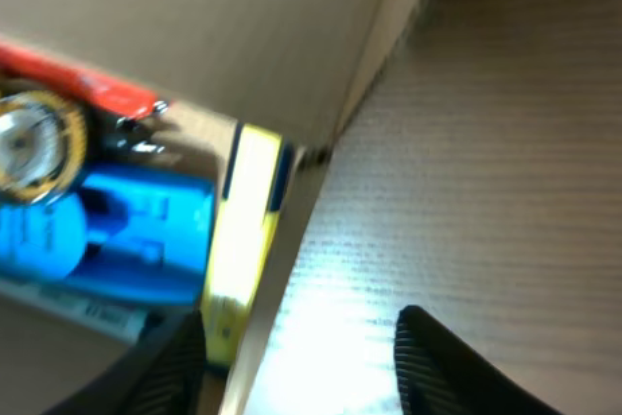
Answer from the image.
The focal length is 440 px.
State the lateral offset of the yellow marker located at column 263, row 155 with respect to the gripper tips. In cm, please. Reply in plain English.
Measured left/right from the fingertips, the yellow marker located at column 263, row 155 sits 1.2 cm left.

How far in front of the tool tip does the yellow marker located at column 263, row 155 sit along the gripper's pointing direction, ignoring sideways offset? In cm, please. Reply in plain English.
In the gripper's forward direction, the gap from the tips to the yellow marker located at column 263, row 155 measures 7.5 cm.

I want to point straight at the yellow marker located at column 263, row 155. In my camera view, up or down? Reply in plain English.
To aim directly at the yellow marker located at column 263, row 155, the end effector must shift, in its own camera frame, up.

